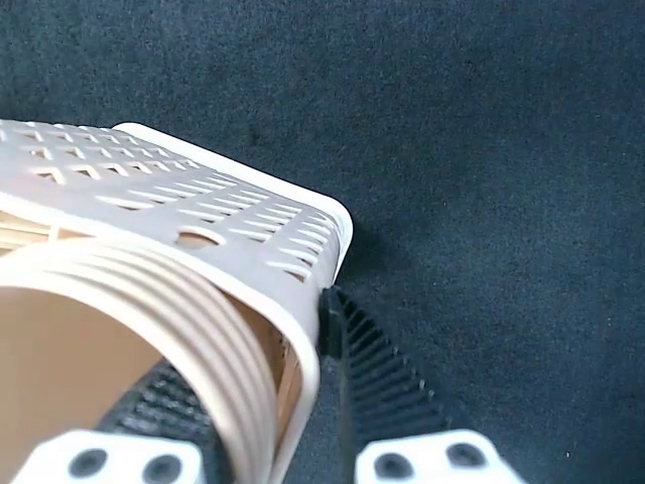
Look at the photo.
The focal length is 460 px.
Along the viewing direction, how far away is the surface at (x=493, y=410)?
249 millimetres.
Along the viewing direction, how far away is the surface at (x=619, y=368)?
232 millimetres.
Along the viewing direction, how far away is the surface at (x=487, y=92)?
203 millimetres.
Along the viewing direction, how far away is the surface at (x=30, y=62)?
231 millimetres.
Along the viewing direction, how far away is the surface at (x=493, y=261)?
225 millimetres.
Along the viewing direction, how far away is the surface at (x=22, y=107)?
239 millimetres.
